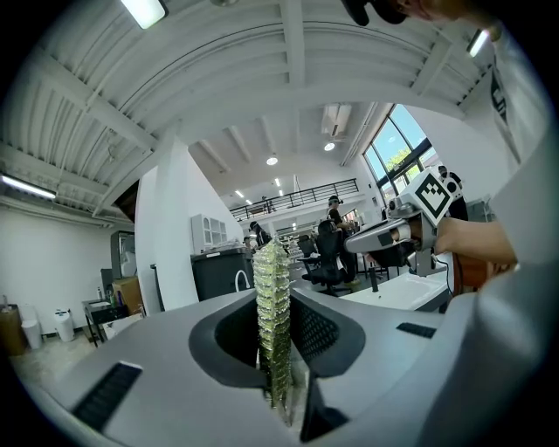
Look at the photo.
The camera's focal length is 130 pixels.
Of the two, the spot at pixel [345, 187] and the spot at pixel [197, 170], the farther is the spot at pixel [345, 187].
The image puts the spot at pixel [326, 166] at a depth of 660.6cm.
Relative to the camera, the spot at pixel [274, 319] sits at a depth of 7.0cm.
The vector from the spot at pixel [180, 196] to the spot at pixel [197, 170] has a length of 229.6cm.
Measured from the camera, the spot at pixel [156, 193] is 96.1cm away.
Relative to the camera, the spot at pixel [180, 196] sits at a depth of 111.5cm.
